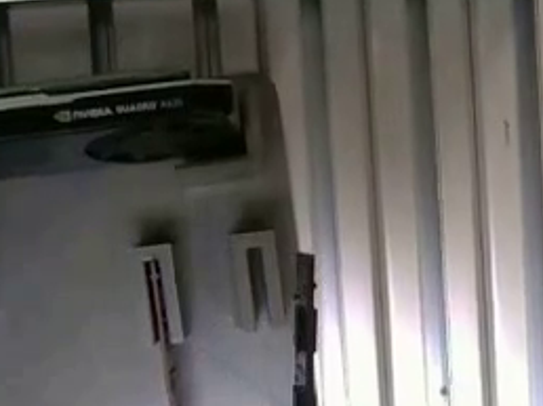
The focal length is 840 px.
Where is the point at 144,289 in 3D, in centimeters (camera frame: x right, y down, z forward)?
(-4.7, 3.2, 30.5)

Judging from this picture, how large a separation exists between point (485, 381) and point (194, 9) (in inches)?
6.97

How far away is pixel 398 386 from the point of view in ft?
1.027

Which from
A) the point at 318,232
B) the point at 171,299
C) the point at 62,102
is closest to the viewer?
the point at 62,102

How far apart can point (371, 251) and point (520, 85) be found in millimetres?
83

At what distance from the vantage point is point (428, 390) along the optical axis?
314 mm

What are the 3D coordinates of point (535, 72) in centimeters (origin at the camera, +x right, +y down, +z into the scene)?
(9.8, -4.8, 32.0)

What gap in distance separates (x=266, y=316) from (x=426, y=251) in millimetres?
65

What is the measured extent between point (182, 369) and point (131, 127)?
0.105 meters

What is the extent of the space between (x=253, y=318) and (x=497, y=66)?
0.427 ft

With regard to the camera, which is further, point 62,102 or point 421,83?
point 421,83

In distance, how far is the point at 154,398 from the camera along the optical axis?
30.4 centimetres

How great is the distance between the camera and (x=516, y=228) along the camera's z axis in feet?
1.042

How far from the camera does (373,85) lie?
31.7cm

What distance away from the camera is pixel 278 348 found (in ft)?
1.001

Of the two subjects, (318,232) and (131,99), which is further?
(318,232)

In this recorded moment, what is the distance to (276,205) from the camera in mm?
309

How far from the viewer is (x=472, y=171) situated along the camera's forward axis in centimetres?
31.8

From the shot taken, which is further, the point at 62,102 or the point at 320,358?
the point at 320,358

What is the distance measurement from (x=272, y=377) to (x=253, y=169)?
7.7 cm

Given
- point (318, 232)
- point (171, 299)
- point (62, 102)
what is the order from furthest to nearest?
1. point (318, 232)
2. point (171, 299)
3. point (62, 102)

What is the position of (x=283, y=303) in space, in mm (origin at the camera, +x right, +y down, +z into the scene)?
(4, 37, 302)

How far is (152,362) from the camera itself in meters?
0.304
